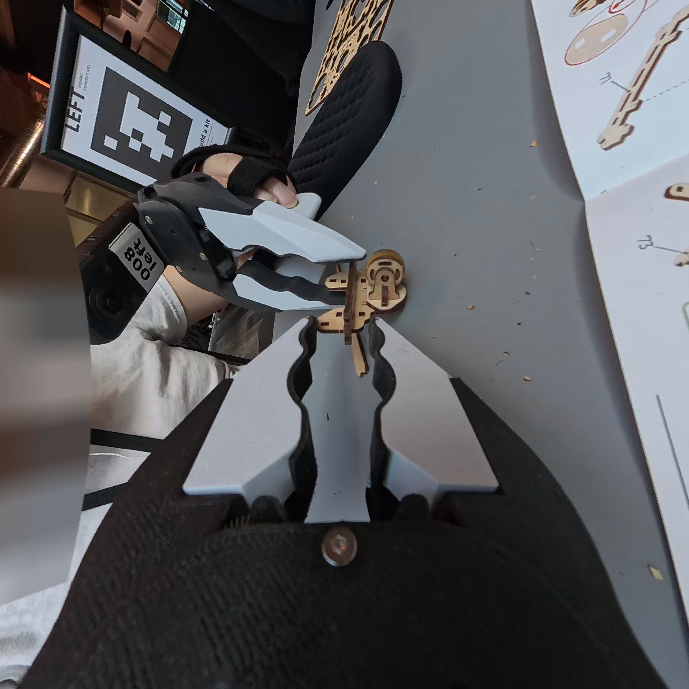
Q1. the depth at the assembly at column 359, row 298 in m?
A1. Close to 0.156 m.

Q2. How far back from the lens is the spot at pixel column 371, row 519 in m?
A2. It's about 0.146 m away.

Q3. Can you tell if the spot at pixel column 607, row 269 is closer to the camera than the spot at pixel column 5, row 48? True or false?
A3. true

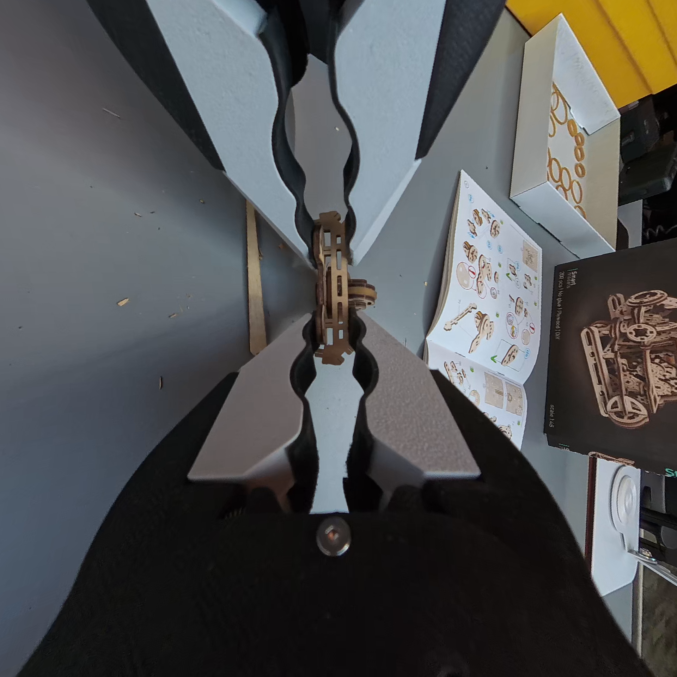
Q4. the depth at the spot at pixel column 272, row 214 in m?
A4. Close to 0.111 m.

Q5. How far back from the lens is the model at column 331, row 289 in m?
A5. It's about 0.138 m away.

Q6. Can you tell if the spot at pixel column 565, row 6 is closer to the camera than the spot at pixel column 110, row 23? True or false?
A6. false

